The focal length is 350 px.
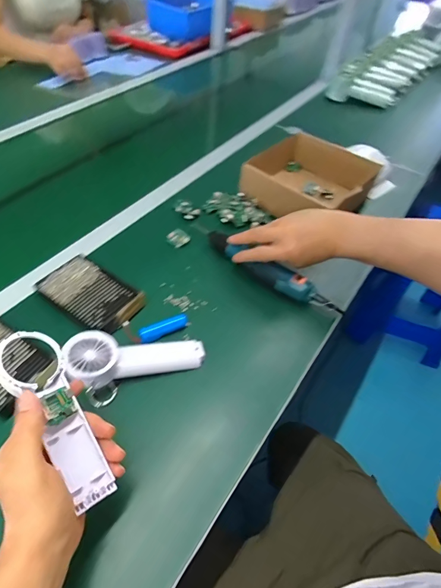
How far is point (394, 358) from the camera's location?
1488 millimetres

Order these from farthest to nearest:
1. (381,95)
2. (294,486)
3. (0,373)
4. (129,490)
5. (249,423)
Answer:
(381,95) > (294,486) > (249,423) > (129,490) > (0,373)

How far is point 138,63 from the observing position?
125.3 cm

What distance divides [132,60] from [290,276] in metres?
1.140

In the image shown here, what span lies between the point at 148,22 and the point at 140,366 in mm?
1451

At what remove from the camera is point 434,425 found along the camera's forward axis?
146.4 centimetres

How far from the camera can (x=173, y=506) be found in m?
0.399

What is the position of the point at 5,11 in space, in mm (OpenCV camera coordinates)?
(-688, -893, 1168)

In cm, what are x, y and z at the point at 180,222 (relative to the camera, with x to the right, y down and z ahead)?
(-7.4, -12.9, 65.4)

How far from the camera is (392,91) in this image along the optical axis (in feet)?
3.795

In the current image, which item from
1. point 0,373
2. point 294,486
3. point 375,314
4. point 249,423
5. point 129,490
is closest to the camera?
point 0,373

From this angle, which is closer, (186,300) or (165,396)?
(165,396)

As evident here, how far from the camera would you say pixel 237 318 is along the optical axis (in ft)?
1.728

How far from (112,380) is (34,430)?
15.9 centimetres

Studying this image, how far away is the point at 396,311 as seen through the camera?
4.432 ft

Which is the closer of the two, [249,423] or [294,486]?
[249,423]

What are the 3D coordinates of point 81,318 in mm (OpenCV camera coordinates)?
(-196, 36, 488)

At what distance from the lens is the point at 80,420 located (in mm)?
318

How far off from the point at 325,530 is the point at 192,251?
1.543ft

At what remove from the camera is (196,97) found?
1.630m

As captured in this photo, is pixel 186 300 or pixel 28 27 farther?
pixel 28 27

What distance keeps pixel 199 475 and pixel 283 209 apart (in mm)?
493

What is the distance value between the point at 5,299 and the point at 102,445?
292 mm
